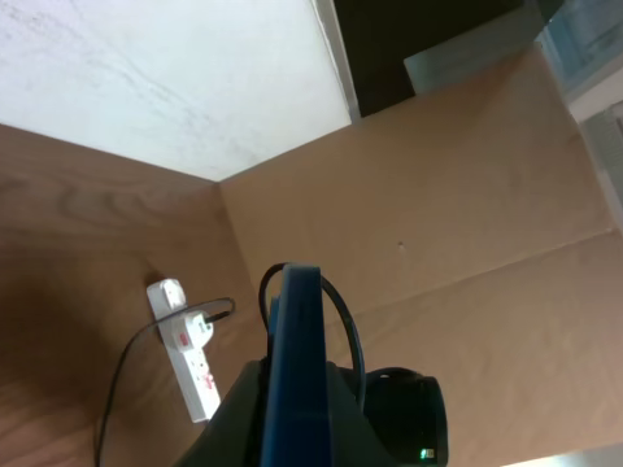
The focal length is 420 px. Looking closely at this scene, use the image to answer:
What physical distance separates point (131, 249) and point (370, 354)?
573 millimetres

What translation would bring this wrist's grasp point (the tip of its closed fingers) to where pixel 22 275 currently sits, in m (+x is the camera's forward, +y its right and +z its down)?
(0.308, -0.281, 0.008)

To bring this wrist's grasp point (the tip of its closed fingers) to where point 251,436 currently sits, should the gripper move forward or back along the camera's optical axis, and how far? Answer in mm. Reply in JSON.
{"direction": "back", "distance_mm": 30}

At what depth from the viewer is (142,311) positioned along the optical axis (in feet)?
1.863

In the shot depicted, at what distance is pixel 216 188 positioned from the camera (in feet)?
3.341

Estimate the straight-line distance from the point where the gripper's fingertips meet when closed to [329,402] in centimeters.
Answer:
2.5

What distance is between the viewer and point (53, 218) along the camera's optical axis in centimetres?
47.0

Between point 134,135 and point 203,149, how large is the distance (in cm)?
18.3

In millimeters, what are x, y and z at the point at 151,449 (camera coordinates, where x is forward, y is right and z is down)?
(491, -191, 257)

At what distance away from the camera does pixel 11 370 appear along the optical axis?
357mm

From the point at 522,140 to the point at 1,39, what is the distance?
87.2 cm

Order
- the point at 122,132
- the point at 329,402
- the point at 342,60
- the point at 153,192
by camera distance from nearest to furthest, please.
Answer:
the point at 329,402 < the point at 122,132 < the point at 342,60 < the point at 153,192

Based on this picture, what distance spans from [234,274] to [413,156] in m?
0.471

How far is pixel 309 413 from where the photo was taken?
7.0 cm

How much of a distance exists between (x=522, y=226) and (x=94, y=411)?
817 mm

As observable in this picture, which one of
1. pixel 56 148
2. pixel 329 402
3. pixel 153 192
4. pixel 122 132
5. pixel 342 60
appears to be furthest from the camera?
pixel 153 192

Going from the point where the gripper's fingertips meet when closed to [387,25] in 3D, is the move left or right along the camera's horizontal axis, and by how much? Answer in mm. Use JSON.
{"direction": "right", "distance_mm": 148}

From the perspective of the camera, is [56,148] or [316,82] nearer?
[56,148]

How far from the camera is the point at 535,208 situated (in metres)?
0.867

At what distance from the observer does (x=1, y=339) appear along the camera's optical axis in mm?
358

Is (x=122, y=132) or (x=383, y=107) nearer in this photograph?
(x=122, y=132)

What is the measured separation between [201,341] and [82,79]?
361 mm

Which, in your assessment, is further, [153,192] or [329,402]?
[153,192]

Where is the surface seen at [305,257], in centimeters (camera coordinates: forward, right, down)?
(97.7, -1.5, 5.5)

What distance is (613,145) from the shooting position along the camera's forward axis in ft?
9.729

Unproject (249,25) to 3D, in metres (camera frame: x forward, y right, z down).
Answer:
(0.443, -0.066, -0.221)

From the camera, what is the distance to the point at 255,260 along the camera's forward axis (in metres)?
1.005
